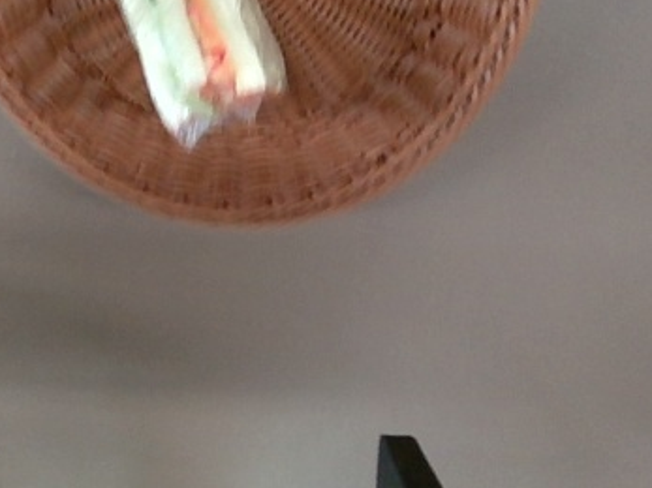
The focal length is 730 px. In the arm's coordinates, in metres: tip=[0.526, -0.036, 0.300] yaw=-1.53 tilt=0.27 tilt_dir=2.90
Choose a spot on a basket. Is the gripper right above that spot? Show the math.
Basket: at (406, 70)
Spot straight below the gripper: (237, 92)
Gap right in the picture ≈ 0.095 m
Gap up in the picture ≈ 0.018 m
Picture right, in the arm's axes = (cos(yaw), sin(yaw)) = (cos(-1.53), sin(-1.53)) = (0.041, -0.999)
Picture up, in the arm's axes = (-sin(yaw), cos(yaw)) = (0.999, 0.041)
Move = gap right × picture right + gap up × picture up = 0.095 × (0.041, -0.999) + 0.018 × (0.999, 0.041) = (0.022, -0.094) m
New position = tip + move = (0.526, -0.036) + (0.022, -0.094) = (0.548, -0.130) m
Distance to move = √(0.022² + (-0.094)²) = 0.097 m
Lined up (within 0.02 m)? 0.097 ≥ 0.02, so no
